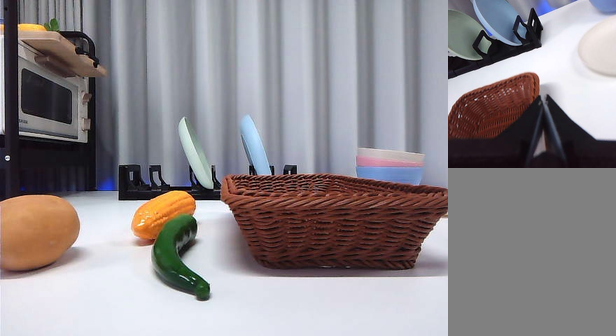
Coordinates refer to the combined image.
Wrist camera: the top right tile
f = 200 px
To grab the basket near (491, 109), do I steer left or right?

Left.

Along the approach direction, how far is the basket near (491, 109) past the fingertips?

Around 25.7 centimetres.

